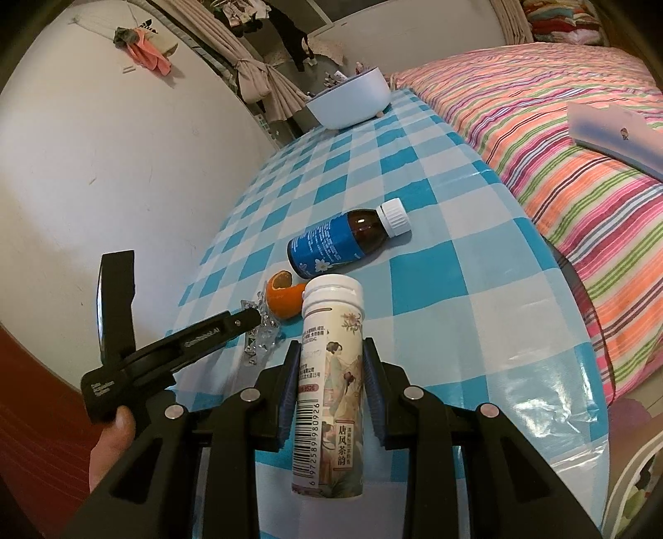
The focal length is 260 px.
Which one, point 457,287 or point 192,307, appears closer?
point 457,287

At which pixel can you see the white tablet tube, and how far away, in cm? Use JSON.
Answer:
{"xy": [331, 373], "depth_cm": 9.6}

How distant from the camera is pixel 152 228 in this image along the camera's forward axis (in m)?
0.616

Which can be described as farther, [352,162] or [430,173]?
[352,162]

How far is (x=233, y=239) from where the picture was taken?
486 millimetres

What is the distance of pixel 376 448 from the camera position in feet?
0.405

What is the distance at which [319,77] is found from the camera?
1.407 metres

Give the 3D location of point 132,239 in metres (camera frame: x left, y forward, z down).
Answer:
(0.559, 0.550, -0.122)

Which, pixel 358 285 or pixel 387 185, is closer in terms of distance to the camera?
pixel 358 285

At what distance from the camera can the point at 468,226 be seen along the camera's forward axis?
0.606 feet

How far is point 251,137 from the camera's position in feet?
3.926

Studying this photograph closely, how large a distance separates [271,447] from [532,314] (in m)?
0.151

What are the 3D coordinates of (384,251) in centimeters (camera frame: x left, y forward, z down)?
(-4.7, 22.4, -2.8)

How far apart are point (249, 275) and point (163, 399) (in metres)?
0.235

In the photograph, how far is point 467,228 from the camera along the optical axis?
18.5 centimetres

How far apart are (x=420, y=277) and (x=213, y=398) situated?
0.229 metres

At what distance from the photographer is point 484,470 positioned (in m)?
0.044

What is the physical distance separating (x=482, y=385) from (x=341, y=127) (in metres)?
0.646
